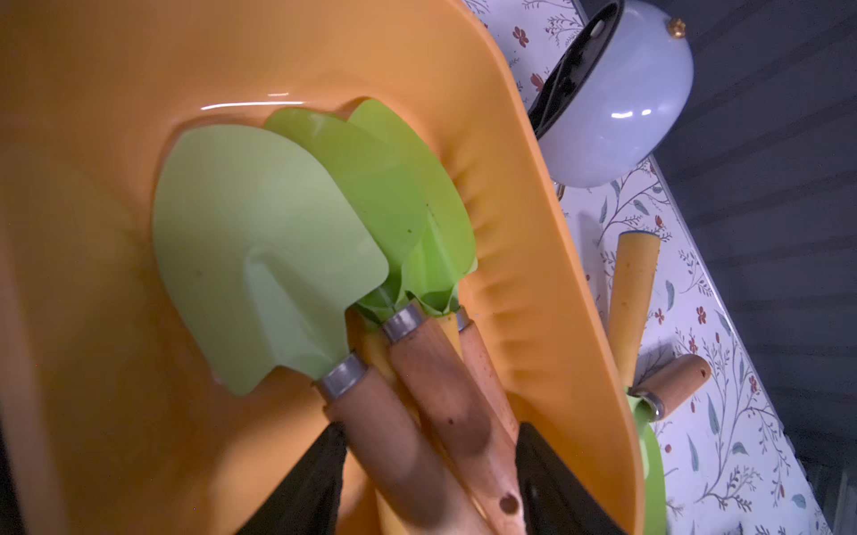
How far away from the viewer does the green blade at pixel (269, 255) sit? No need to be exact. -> 4 in
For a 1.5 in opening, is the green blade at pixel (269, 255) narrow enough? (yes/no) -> No
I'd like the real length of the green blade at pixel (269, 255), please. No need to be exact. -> 4 in
